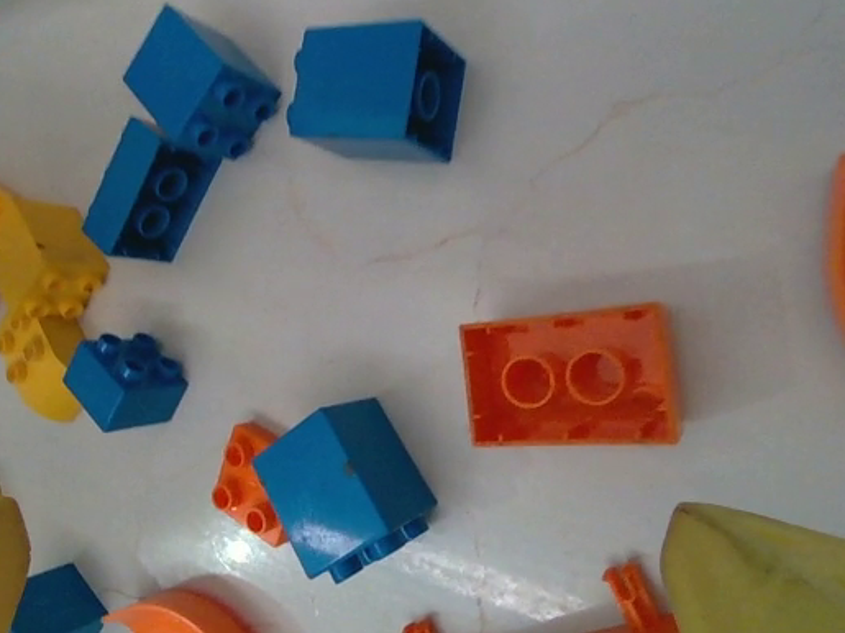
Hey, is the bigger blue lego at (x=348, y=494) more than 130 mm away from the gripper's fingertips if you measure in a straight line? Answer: No.
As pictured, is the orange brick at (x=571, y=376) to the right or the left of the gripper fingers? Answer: Right.
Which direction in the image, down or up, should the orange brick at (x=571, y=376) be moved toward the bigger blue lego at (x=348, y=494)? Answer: Down.
